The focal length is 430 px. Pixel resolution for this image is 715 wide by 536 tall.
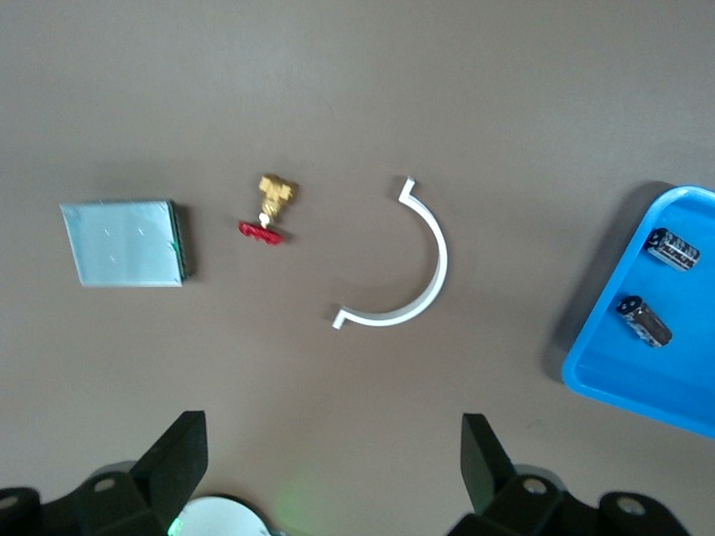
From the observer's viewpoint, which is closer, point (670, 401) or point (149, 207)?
point (149, 207)

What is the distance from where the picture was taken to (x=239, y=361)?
584 mm

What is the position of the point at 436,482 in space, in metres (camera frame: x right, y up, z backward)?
(0.109, -0.304, -0.622)

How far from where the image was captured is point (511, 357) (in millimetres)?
551

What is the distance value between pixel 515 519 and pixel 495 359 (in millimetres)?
487

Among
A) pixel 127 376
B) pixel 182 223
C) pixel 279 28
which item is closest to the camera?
pixel 279 28

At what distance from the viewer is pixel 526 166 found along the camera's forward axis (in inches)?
18.75

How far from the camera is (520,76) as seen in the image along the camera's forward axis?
17.64 inches

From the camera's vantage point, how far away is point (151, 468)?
115mm

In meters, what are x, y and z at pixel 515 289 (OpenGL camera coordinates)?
(0.187, -0.021, -0.522)

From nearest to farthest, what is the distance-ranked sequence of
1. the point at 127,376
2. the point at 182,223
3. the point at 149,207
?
1. the point at 149,207
2. the point at 182,223
3. the point at 127,376

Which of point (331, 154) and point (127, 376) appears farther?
point (127, 376)

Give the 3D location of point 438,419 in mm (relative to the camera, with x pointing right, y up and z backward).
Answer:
(105, -200, -588)

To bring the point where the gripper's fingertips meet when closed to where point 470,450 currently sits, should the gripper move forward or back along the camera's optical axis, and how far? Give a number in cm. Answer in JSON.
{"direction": "back", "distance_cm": 2.6}

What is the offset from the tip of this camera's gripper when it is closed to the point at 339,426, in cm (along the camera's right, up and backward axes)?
(-2.0, -15.2, -44.0)

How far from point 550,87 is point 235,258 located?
0.405 m

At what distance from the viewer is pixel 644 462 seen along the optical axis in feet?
1.921

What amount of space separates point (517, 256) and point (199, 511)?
58.2 cm

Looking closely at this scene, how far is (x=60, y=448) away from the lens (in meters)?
0.658

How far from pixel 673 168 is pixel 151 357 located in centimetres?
68.0

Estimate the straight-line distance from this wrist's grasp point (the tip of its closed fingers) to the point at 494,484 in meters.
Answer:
0.068

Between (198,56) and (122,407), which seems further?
(122,407)

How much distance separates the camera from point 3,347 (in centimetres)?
60.7

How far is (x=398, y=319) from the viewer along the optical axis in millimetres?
517

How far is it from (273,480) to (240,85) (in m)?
0.545

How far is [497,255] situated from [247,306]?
317 mm

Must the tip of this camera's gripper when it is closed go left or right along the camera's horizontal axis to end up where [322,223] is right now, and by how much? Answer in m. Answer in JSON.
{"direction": "left", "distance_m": 0.036}
